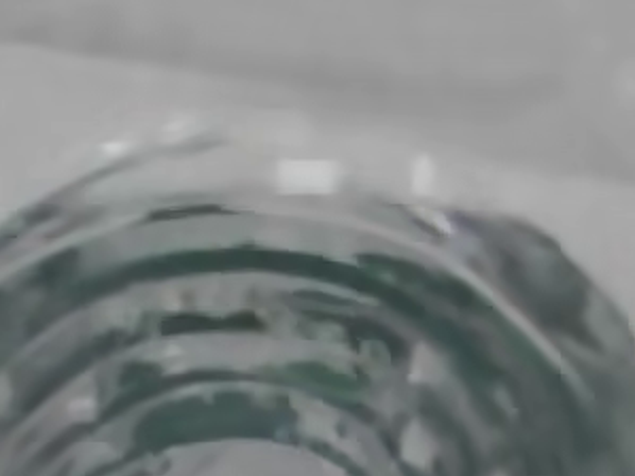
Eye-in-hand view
The camera is separated from point [183, 103] by 410mm.
The z-distance from the camera to point [578, 77] is 402mm.
Judging by eye, point [546, 83] is 406mm from the camera.
As the crow flies, point [183, 103] to point [546, 83] is 138mm.
Point [292, 83] lies at roughly 423mm from the camera.
